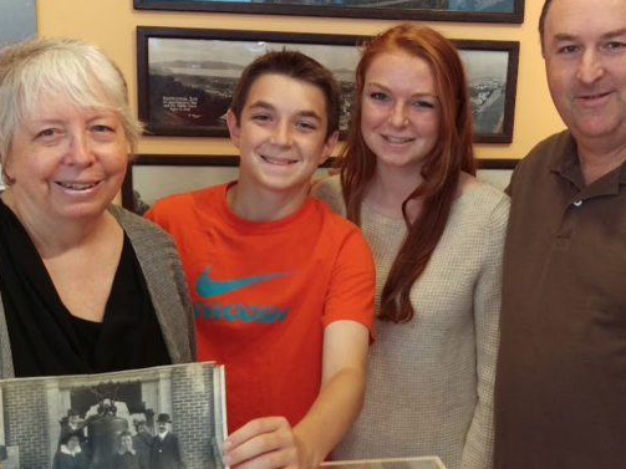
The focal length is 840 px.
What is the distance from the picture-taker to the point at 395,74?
2.01 meters

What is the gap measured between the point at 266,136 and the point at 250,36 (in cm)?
103

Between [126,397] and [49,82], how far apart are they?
0.57 m

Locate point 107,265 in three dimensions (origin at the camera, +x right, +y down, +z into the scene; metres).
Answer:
(-0.38, 0.06, 1.62)

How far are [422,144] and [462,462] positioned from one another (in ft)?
2.60

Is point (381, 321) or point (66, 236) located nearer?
point (66, 236)

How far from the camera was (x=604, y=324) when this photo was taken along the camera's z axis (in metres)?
1.71

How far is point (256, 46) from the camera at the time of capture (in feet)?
9.22

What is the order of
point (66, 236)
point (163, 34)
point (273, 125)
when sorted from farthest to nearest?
point (163, 34) → point (273, 125) → point (66, 236)

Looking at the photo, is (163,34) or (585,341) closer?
(585,341)

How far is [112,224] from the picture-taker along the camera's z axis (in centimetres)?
168

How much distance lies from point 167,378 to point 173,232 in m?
0.74

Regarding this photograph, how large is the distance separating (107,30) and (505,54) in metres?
1.33

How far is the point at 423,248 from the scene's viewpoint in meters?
2.01

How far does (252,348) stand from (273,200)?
0.34m

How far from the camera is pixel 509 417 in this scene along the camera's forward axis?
6.22ft

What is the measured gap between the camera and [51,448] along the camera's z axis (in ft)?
4.10

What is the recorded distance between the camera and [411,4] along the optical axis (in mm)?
2858

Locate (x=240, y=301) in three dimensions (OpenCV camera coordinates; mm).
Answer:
(-157, 149, 1869)

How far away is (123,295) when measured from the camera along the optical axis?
159cm

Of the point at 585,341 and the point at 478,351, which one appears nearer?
the point at 585,341

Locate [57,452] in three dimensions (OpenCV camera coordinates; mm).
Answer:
(-369, 318, 1251)

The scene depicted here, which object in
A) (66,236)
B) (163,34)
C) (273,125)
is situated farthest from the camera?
(163,34)
